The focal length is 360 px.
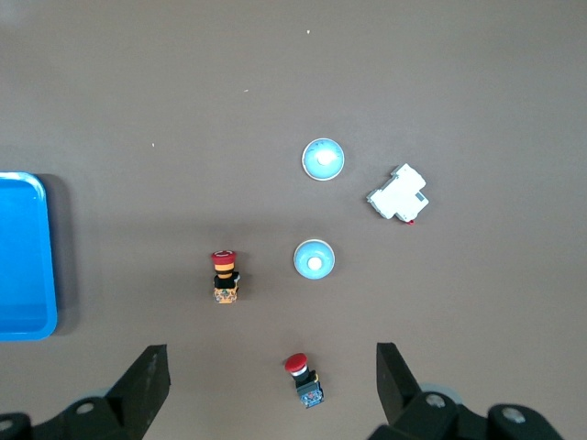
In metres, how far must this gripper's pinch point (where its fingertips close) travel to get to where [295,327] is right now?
0.428

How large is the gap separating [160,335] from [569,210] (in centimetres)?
68.2

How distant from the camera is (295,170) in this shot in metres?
0.553

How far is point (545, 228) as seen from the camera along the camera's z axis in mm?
554

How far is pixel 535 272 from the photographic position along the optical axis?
1.842 ft

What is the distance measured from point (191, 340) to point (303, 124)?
393 millimetres

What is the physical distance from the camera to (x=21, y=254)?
0.568m

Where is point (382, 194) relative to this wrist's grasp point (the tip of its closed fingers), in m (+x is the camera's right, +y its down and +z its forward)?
(0.137, -0.099, 0.356)

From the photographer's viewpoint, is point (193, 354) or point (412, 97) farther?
point (193, 354)

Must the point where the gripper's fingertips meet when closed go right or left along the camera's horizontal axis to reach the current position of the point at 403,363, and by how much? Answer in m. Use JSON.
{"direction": "right", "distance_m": 0.050}

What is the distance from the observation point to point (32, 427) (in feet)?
0.335

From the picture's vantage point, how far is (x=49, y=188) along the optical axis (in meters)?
0.559

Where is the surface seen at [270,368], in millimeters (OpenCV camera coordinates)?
(-42, 242, 584)

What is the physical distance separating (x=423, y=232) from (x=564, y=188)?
22.9cm

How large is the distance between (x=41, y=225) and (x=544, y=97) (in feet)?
2.584

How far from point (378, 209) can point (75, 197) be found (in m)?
0.474

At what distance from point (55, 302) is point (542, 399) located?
2.629 feet

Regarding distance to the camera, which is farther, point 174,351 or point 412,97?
point 174,351

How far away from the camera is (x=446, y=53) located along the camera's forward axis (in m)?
0.532

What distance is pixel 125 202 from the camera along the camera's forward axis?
1.838ft

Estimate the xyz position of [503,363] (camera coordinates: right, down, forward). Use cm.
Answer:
(34.0, 23.3, 57.7)

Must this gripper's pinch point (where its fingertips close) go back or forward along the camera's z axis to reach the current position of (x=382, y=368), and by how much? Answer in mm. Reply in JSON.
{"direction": "back", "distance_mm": 27}

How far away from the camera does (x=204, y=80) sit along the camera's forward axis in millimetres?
541

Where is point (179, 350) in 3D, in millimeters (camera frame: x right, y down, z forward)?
(-192, 213, 583)
